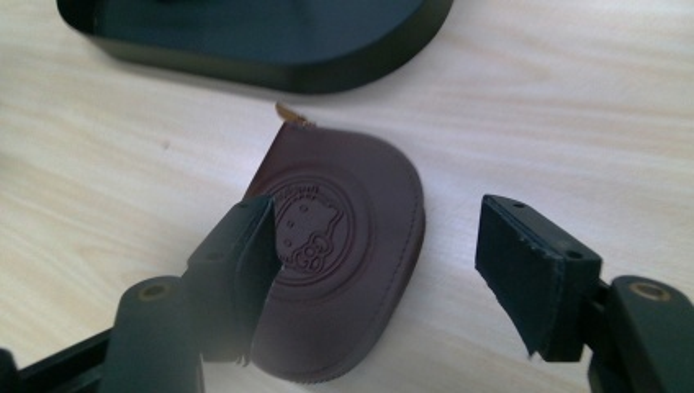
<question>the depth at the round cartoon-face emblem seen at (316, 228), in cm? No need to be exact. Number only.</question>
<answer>15</answer>
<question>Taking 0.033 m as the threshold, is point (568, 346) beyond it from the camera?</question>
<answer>yes</answer>
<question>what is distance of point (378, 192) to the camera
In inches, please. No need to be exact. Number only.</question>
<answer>6</answer>
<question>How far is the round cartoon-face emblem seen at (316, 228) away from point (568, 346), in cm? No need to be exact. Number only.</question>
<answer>10</answer>
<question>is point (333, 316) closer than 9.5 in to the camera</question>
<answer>yes</answer>
